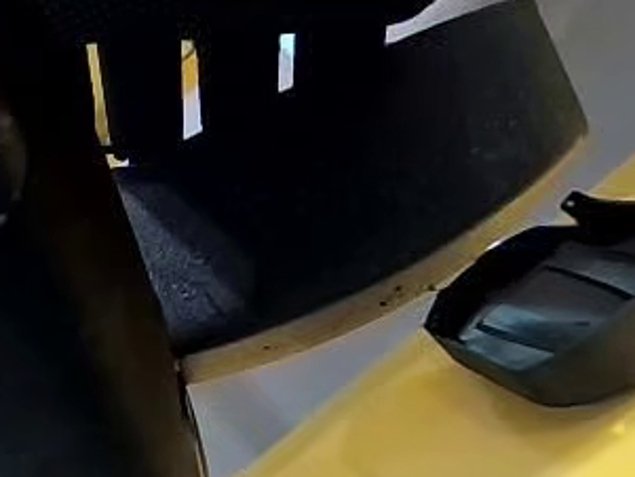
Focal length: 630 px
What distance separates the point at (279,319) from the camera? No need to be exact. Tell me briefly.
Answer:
Measured from the camera, the point at (279,319) is 8 centimetres away.
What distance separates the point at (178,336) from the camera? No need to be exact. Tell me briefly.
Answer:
Measured from the camera, the point at (178,336) is 8 centimetres away.
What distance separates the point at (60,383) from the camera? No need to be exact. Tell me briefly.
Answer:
Measured from the camera, the point at (60,383) is 7 centimetres away.
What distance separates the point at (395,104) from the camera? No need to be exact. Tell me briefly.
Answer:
Measured from the camera, the point at (395,104) is 9 centimetres away.
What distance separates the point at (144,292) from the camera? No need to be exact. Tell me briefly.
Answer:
Measured from the camera, the point at (144,292) is 7 centimetres away.
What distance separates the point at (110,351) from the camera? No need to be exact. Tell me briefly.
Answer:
Measured from the camera, the point at (110,351) is 7 centimetres away.
